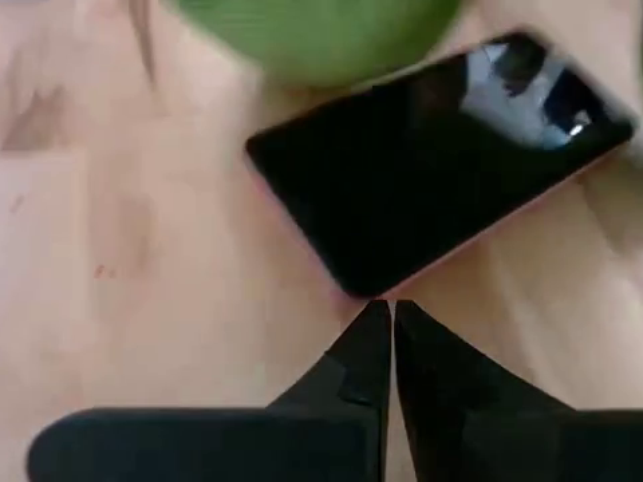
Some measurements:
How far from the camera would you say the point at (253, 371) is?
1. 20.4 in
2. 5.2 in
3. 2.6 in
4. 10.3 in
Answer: 2
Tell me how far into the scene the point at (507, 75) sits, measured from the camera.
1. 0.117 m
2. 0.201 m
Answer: 2
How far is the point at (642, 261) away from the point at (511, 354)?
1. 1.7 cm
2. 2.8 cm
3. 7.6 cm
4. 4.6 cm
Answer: 3
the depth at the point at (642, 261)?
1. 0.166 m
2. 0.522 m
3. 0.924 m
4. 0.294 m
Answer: 1
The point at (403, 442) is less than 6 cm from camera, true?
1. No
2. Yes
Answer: 1
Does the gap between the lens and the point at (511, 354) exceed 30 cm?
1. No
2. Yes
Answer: 1
